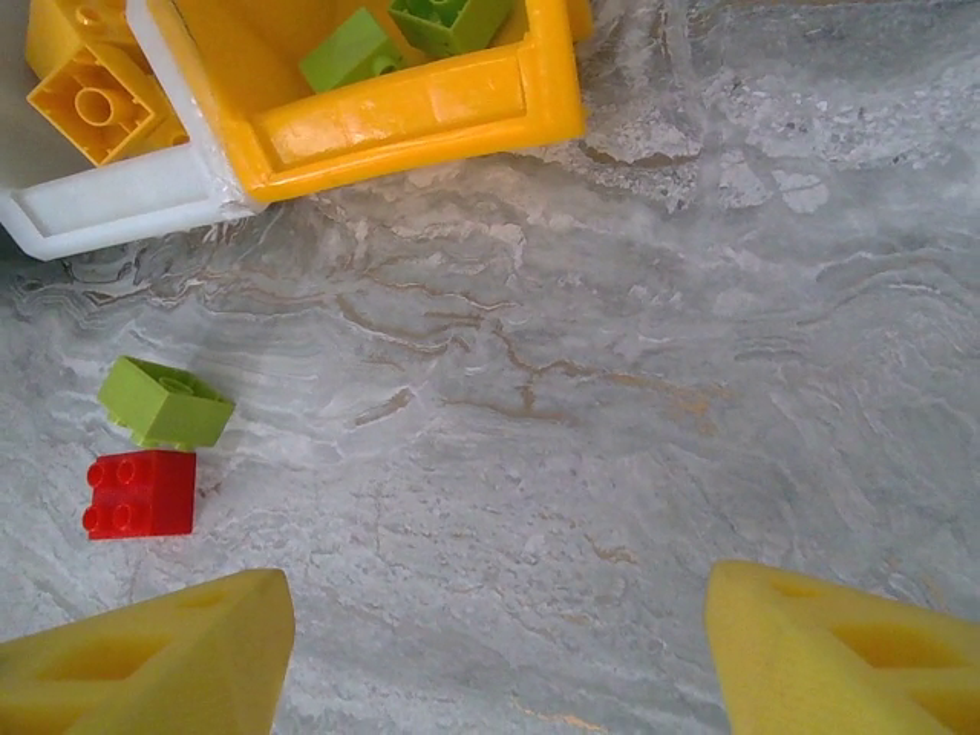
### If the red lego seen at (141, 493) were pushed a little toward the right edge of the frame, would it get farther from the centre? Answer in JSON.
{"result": "no"}

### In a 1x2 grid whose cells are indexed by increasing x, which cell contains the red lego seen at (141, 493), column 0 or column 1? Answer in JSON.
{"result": "column 0"}

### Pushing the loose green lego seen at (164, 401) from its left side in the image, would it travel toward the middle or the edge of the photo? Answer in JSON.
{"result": "the middle"}

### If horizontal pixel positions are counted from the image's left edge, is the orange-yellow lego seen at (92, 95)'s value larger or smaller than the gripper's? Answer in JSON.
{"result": "smaller"}

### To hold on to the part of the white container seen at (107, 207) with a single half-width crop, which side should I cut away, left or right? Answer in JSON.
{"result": "right"}

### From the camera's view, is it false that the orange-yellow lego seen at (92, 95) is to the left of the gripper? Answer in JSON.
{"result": "no"}

